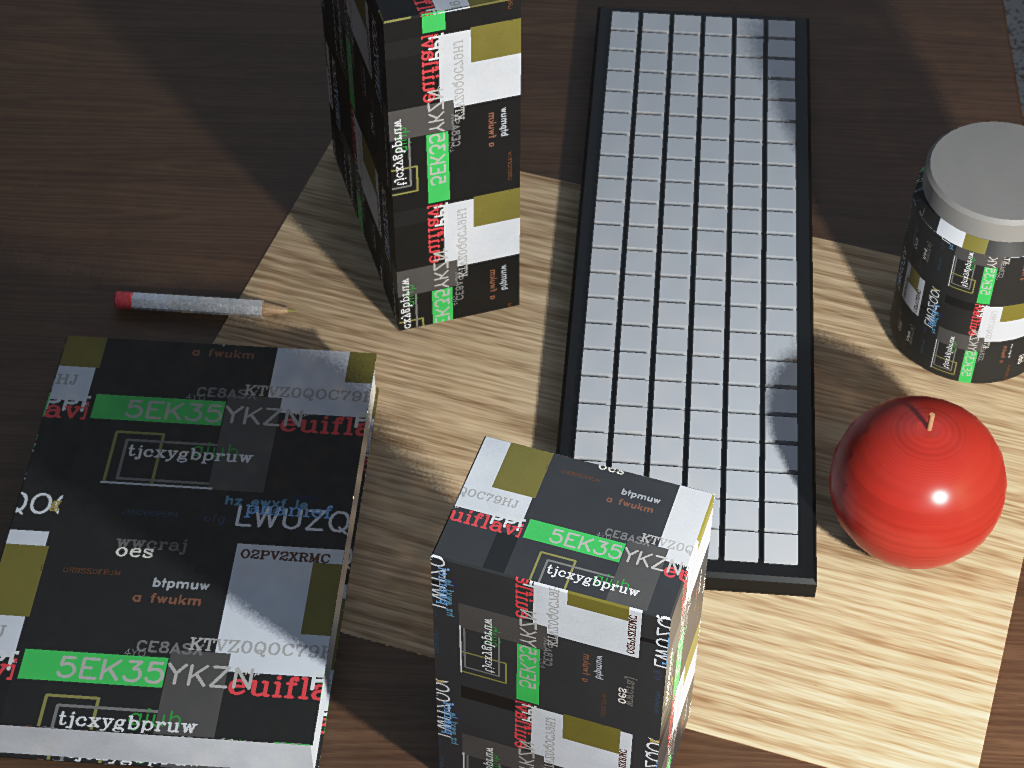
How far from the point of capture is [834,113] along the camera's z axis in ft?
4.165

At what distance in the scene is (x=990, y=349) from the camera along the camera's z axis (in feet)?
3.594

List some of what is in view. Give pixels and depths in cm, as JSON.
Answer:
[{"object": "keyboard", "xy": [701, 280], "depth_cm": 115.0}, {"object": "box", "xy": [566, 613], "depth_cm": 84.1}]

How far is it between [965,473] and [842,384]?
0.144m

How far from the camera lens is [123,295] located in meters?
1.152

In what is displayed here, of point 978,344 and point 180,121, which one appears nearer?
point 978,344

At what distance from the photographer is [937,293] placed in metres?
1.081

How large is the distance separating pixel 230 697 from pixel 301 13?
52.9 centimetres

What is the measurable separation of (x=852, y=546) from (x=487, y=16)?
31.3 cm

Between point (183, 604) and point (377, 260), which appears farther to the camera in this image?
point (377, 260)

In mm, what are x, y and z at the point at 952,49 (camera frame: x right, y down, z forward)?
(270, -205, 1310)

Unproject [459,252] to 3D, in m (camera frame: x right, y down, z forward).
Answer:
(-0.027, -0.069, 1.117)

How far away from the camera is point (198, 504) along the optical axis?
103.0cm

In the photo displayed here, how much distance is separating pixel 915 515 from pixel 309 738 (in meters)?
0.296

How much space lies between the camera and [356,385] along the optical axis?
1.083 metres

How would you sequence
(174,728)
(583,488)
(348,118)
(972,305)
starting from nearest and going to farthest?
(583,488) < (174,728) < (972,305) < (348,118)

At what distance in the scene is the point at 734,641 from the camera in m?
1.011

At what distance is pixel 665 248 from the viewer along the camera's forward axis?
116.6 cm
